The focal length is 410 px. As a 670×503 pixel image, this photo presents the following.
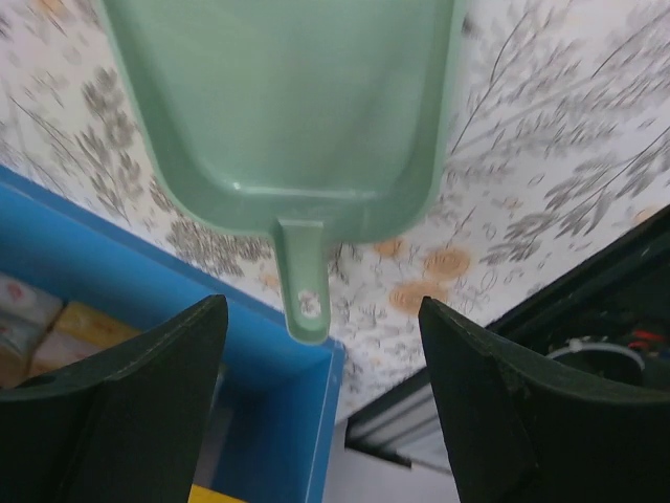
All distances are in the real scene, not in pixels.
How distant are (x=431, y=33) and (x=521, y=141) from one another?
0.066 metres

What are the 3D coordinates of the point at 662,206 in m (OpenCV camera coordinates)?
(0.165, -0.024, 0.200)

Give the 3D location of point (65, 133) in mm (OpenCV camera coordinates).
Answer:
(-148, -69, 231)

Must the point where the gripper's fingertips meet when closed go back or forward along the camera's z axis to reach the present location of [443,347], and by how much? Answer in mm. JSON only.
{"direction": "back", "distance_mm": 29}

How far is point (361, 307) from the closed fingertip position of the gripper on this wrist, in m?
0.155

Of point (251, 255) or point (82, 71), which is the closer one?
point (82, 71)

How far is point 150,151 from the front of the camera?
199 millimetres

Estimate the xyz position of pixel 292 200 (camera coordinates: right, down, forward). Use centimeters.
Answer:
(-2.0, -3.1, 23.7)

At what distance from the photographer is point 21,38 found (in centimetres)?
19.4

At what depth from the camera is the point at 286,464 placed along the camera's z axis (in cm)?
30.5

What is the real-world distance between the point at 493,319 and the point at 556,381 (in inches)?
8.91

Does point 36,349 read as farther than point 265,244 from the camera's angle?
Yes

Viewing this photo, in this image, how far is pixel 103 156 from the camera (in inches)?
9.38

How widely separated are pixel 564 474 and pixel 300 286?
19.1 centimetres

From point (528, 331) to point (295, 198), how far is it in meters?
0.193

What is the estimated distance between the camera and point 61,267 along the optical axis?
0.313 metres

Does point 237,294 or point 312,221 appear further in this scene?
point 237,294

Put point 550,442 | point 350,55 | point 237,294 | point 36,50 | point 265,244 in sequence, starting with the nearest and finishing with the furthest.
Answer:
point 550,442 < point 350,55 < point 36,50 < point 265,244 < point 237,294

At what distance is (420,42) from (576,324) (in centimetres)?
21.4

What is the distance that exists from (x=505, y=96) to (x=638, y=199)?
0.294 ft

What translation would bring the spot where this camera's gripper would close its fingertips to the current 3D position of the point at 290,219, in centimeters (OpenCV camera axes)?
(-1.9, -3.8, 7.7)

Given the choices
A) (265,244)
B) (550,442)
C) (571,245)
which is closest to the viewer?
(550,442)

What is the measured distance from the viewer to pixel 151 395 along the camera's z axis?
0.288 ft

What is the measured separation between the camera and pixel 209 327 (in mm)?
130

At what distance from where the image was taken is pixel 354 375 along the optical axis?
0.378m

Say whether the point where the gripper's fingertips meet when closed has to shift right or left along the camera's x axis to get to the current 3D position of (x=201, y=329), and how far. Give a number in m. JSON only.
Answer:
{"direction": "left", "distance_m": 0.036}

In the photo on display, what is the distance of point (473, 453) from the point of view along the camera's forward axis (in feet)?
0.317
